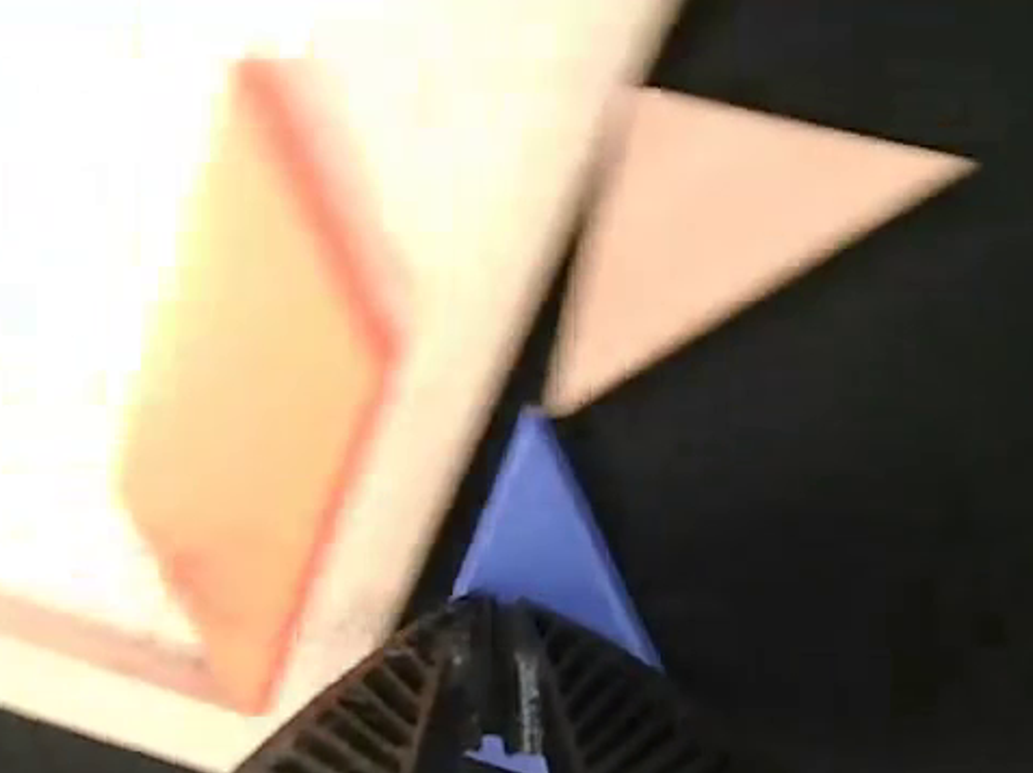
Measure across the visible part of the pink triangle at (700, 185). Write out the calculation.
Real span ≈ 2.4 cm
Edges: (643, 89), (765, 294)
Apparent span = √((765 − 643)² + (294 − 89)²) = 239 px
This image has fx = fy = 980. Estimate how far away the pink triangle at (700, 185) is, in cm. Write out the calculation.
Depth = focal length × real span / apparent span = 980 × 2.4 / 239 = 9.8 cm
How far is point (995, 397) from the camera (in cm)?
11.4
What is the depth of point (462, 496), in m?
0.119
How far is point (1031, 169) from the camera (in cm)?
10.4
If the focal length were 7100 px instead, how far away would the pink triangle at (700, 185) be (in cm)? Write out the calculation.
Depth = focal length × real span / apparent span = 7100 × 2.4 / 239 = 71.3 cm
